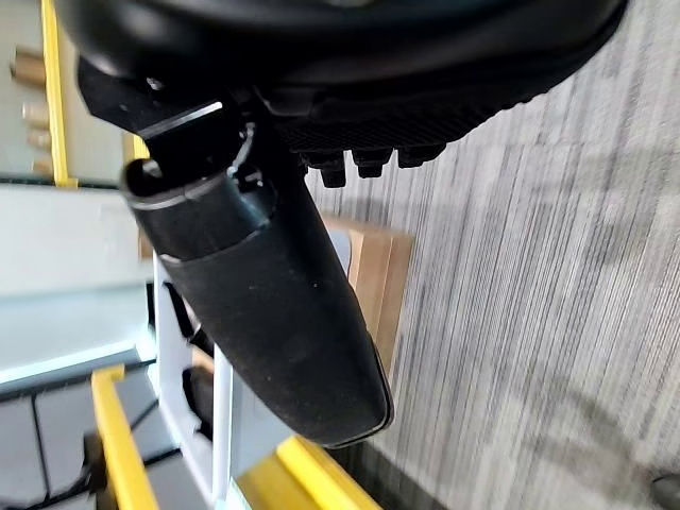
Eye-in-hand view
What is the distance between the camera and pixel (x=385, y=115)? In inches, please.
roughly 2.4 inches
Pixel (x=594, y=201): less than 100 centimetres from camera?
yes
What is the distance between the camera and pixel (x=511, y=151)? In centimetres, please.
roughly 63.5 centimetres
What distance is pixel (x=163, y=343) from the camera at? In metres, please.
roughly 0.847 metres
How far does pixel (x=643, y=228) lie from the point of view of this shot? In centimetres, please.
roughly 49.6 centimetres
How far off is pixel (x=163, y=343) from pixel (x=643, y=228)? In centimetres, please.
roughly 103.4 centimetres
